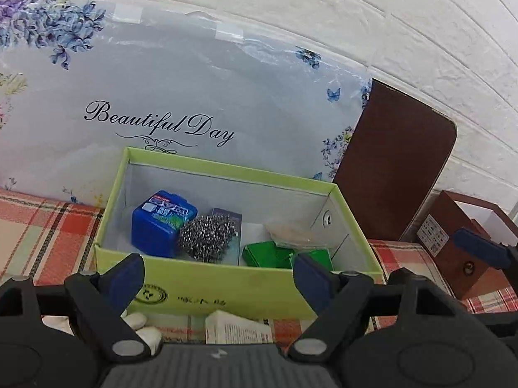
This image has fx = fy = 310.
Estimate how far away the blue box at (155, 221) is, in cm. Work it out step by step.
True size ~ 5.5 cm
Opposite edges: (133, 210), (178, 233)
Size in the image = sqrt((178 - 133)**2 + (233 - 210)**2) = 51 px
Distance = focal length * true size / size in the image = 310 * 5.5 / 51 = 33.4 cm
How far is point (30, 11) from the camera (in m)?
0.251
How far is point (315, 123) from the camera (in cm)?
36.0
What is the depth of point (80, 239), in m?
0.336
